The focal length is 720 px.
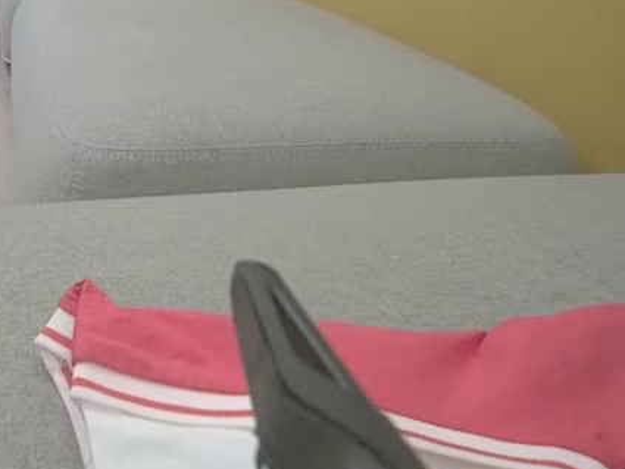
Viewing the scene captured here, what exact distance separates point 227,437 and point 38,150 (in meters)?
0.54

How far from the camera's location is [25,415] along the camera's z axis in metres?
0.24

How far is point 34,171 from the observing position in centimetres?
69.0

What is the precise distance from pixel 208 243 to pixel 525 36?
682mm

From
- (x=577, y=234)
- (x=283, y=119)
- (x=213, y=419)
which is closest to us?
(x=213, y=419)

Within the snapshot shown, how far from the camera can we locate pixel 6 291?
0.31m

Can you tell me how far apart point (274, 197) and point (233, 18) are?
26.09 inches

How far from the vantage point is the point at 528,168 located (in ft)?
2.60

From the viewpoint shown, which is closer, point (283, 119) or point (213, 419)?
point (213, 419)

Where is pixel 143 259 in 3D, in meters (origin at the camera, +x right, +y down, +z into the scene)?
(-0.084, 0.013, 0.361)

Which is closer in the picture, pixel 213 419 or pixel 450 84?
pixel 213 419

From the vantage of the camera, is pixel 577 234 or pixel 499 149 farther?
pixel 499 149

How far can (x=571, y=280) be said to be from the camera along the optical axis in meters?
0.40

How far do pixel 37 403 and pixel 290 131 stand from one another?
481 millimetres

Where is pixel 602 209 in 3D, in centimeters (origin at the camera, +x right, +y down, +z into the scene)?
(17.0, -1.6, 51.0)

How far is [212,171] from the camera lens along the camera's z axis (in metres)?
0.65

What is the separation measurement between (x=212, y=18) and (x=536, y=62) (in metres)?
0.42

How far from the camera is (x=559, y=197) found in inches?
20.66

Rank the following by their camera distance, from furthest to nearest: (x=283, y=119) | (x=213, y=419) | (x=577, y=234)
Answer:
(x=283, y=119) → (x=577, y=234) → (x=213, y=419)

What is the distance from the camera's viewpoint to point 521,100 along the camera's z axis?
96.1 cm

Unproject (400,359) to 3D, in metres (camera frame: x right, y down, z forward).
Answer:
(0.031, 0.047, 0.291)

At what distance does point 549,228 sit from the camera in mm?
467

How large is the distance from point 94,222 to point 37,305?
9.7cm
